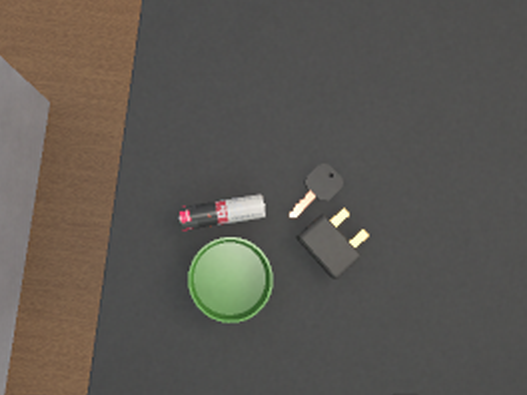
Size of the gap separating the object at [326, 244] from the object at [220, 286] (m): 0.03
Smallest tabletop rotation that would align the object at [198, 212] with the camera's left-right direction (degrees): 10
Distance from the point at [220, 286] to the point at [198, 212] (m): 0.06
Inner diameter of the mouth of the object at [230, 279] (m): 0.06
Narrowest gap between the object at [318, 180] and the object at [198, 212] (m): 0.02
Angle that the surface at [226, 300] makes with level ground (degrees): 0
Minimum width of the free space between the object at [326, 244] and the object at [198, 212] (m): 0.03
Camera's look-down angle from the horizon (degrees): 81
